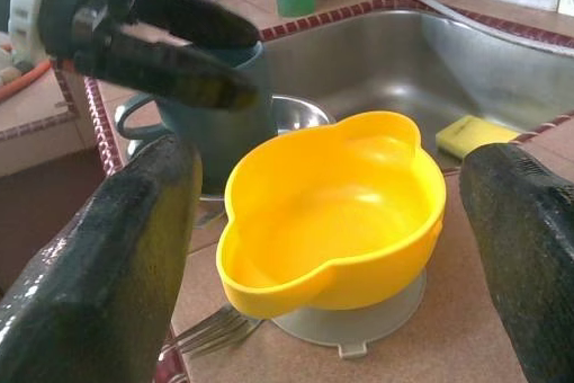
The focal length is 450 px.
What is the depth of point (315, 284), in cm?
18.0
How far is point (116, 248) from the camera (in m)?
0.061
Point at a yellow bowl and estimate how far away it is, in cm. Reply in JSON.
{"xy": [334, 220], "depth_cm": 26.3}
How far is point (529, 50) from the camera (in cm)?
53.3
